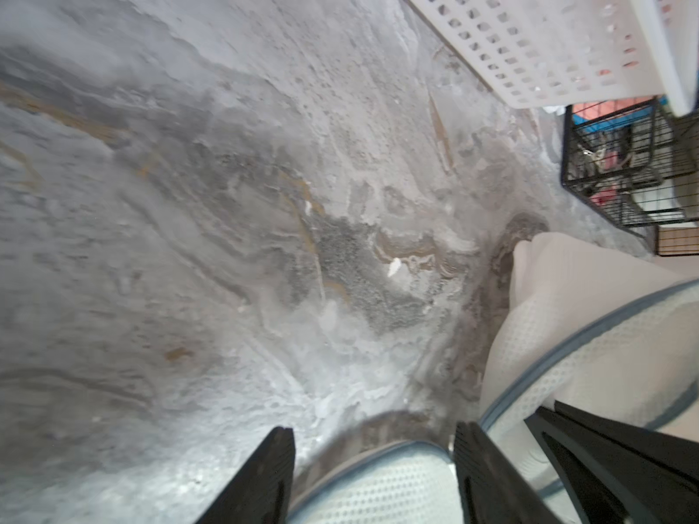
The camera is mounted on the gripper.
From the end effector fingertips to the basket @ [564, 51] it is 8.2 inches.
